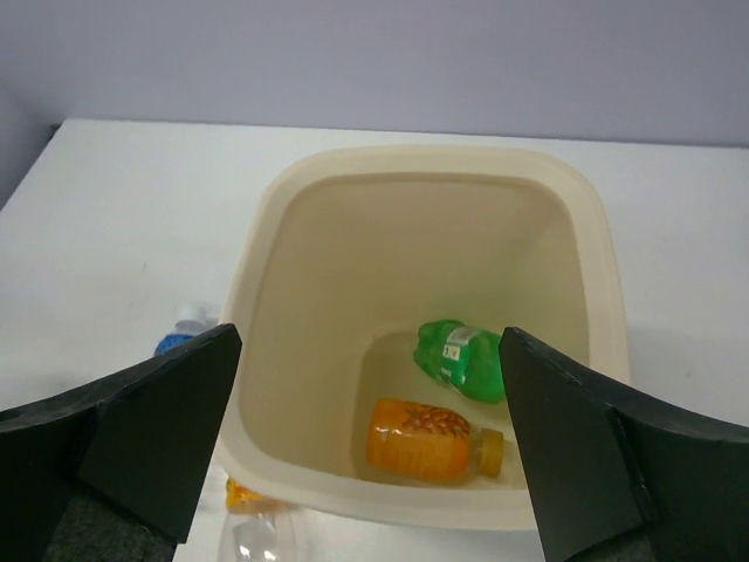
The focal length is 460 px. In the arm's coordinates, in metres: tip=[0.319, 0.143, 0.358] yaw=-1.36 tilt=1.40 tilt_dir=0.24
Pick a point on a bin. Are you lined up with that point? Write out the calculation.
Bin: at (376, 242)
Where the gripper would land, going straight down: (429, 456)
Gap right in the picture ≈ -0.028 m
Gap up in the picture ≈ 0.142 m
Picture right, in the arm's axes = (cos(yaw), sin(yaw)) = (cos(-1.36), sin(-1.36)) = (0.209, -0.978)
Picture up, in the arm's axes = (-sin(yaw), cos(yaw)) = (0.978, 0.209)
Move = gap right * picture right + gap up * picture up = -0.028 * (0.209, -0.978) + 0.142 * (0.978, 0.209) = (0.133, 0.057) m
Goal = tip + move = (0.319, 0.143) + (0.133, 0.057) = (0.452, 0.200) m
Distance to move = sqrt(0.133^2 + 0.057^2) = 0.145 m
Lined up (within 0.02 m)? 0.145 >= 0.02, so no
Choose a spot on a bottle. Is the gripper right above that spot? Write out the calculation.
Bottle: at (423, 441)
Where the gripper would land, going straight down: (429, 456)
Gap right in the picture ≈ -0.005 m
Gap up in the picture ≈ 0.011 m
Picture right, in the arm's axes = (cos(yaw), sin(yaw)) = (cos(-1.36), sin(-1.36)) = (0.209, -0.978)
Picture up, in the arm's axes = (-sin(yaw), cos(yaw)) = (0.978, 0.209)
Move = gap right * picture right + gap up * picture up = -0.005 * (0.209, -0.978) + 0.011 * (0.978, 0.209) = (0.010, 0.007) m
Goal = tip + move = (0.319, 0.143) + (0.010, 0.007) = (0.329, 0.150) m
Distance to move = sqrt(0.010^2 + 0.007^2) = 0.012 m
Lined up (within 0.02 m)? 0.012 < 0.02, so yes
